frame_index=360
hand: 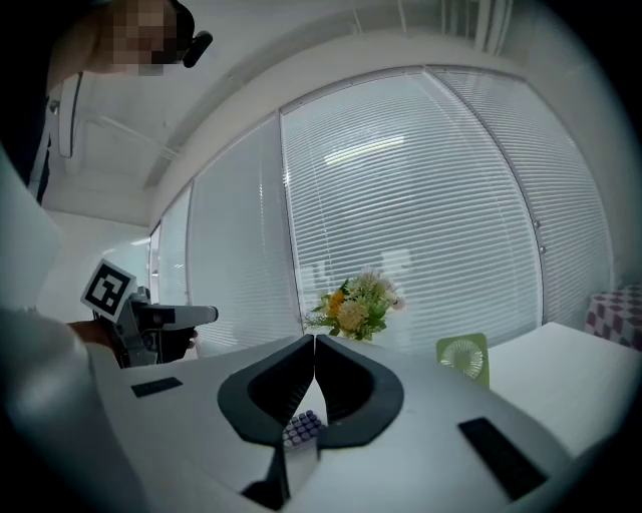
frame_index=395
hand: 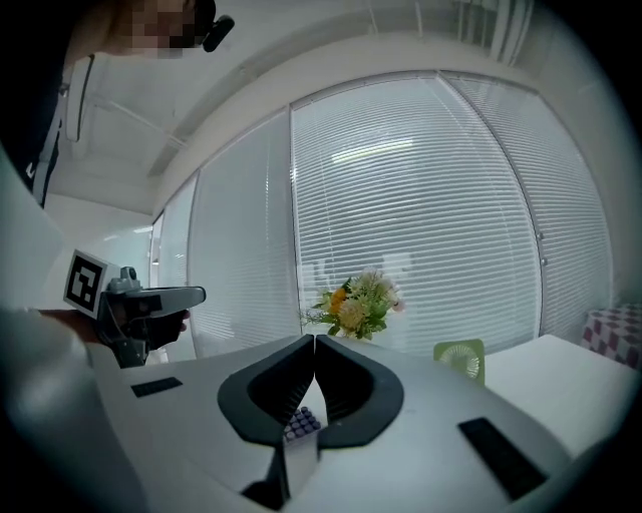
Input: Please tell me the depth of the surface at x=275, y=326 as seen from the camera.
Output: About 65.5 cm.
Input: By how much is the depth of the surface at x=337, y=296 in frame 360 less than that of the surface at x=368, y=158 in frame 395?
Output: 21.4 cm.
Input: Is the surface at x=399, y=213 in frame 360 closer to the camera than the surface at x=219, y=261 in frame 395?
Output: Yes.
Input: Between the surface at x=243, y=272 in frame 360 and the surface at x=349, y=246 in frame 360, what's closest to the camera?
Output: The surface at x=349, y=246 in frame 360.
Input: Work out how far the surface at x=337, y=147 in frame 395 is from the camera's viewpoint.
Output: About 61.5 cm.
